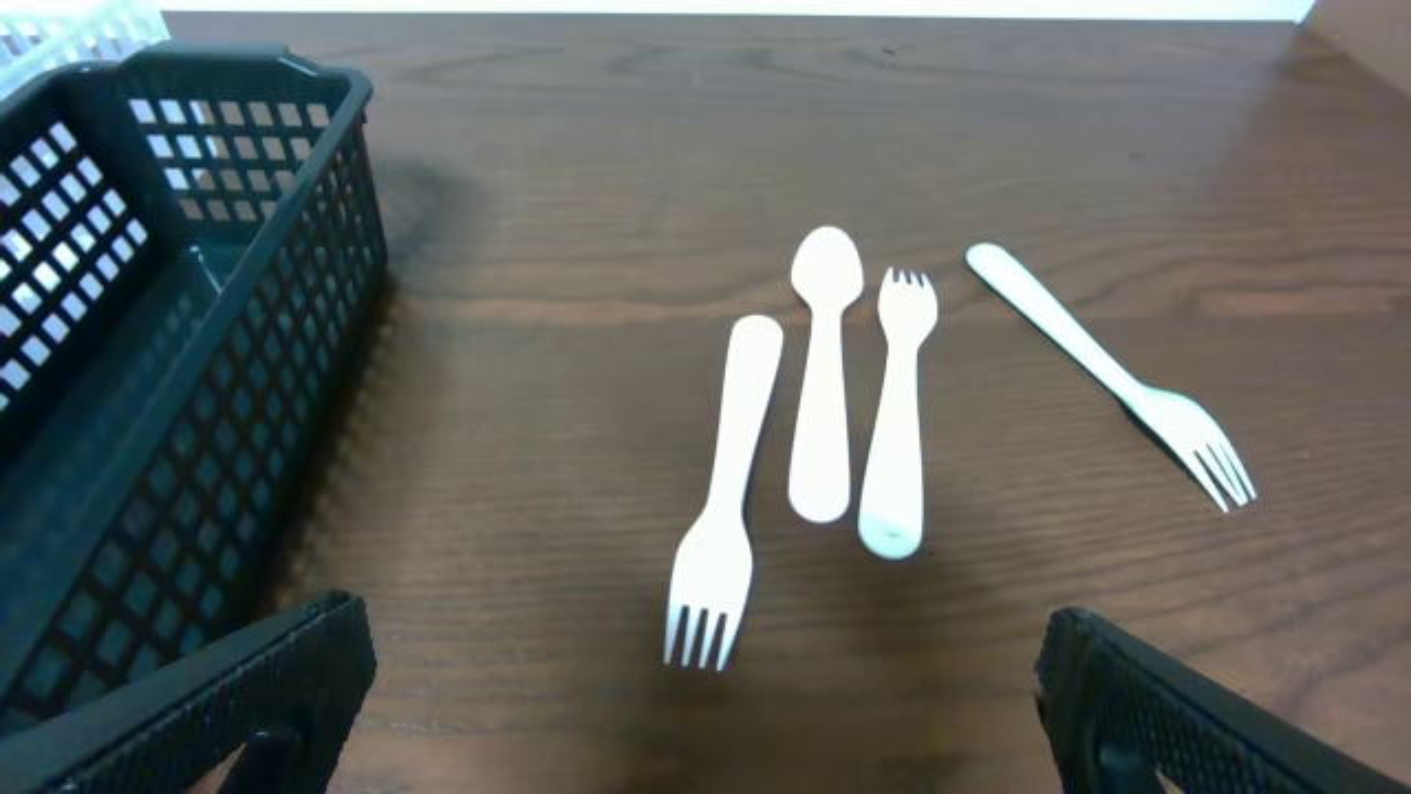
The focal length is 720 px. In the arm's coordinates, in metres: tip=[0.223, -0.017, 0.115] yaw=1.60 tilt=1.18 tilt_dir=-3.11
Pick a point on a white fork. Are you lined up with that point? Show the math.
White fork: at (909, 307)
Where the gripper would land if lowered vertically: below the picture
Offset right in the picture ≈ 0.094 m
Offset up in the picture ≈ 0.214 m
Picture right, in the arm's axes = (cos(yaw), sin(yaw)) = (cos(1.60), sin(1.60)) = (-0.029, 1.000)
Picture up, in the arm's axes = (-sin(yaw), cos(yaw)) = (-1.000, -0.029)
Move = offset right × picture right + offset up × picture up = 0.094 × (-0.029, 1.000) + 0.214 × (-1.000, -0.029) = (-0.217, 0.088) m
New position = tip + move = (0.223, -0.017) + (-0.217, 0.088) = (0.006, 0.071) m
Length of the move = √((-0.217)² + 0.088²) = 0.234 m
Lined up (within 0.02 m)? 0.234 ≥ 0.02, so no
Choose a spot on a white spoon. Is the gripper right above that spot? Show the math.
White spoon: at (825, 276)
Where the gripper would land if lowered vertically: below the picture
Offset right in the picture ≈ 0.058 m
Offset up in the picture ≈ 0.233 m
Picture right, in the arm's axes = (cos(yaw), sin(yaw)) = (cos(1.60), sin(1.60)) = (-0.029, 1.000)
Picture up, in the arm's axes = (-sin(yaw), cos(yaw)) = (-1.000, -0.029)
Move = offset right × picture right + offset up × picture up = 0.058 × (-0.029, 1.000) + 0.233 × (-1.000, -0.029) = (-0.235, 0.051) m
New position = tip + move = (0.223, -0.017) + (-0.235, 0.051) = (-0.012, 0.034) m
Length of the move = √((-0.235)² + 0.051²) = 0.240 m
Lined up (within 0.02 m)? 0.240 ≥ 0.02, so no
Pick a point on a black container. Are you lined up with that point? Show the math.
Black container: at (192, 250)
Where the gripper would land if lowered vertically: below the picture
Offset right in the picture ≈ -0.239 m
Offset up in the picture ≈ 0.234 m
Picture right, in the arm's axes = (cos(yaw), sin(yaw)) = (cos(1.60), sin(1.60)) = (-0.029, 1.000)
Picture up, in the arm's axes = (-sin(yaw), cos(yaw)) = (-1.000, -0.029)
Move = offset right × picture right + offset up × picture up = -0.239 × (-0.029, 1.000) + 0.234 × (-1.000, -0.029) = (-0.227, -0.246) m
New position = tip + move = (0.223, -0.017) + (-0.227, -0.246) = (-0.004, -0.263) m
Length of the move = √((-0.227)² + (-0.246)²) = 0.335 m
Lined up (within 0.02 m)? 0.335 ≥ 0.02, so no
